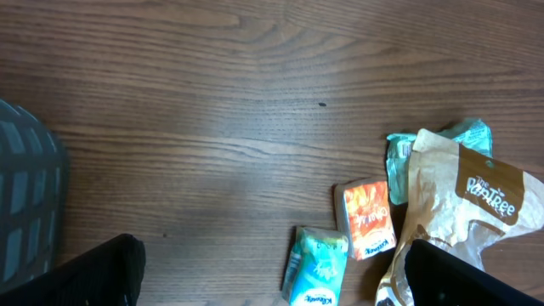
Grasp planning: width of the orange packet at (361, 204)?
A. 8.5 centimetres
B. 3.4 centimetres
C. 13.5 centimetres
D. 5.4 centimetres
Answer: D
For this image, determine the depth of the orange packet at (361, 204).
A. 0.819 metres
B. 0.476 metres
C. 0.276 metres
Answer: C
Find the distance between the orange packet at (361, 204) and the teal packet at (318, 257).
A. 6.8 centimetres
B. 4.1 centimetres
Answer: A
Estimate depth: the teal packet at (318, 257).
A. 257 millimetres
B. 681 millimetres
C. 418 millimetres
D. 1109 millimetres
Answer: A
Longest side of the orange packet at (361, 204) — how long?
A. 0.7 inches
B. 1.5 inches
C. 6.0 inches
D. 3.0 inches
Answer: D
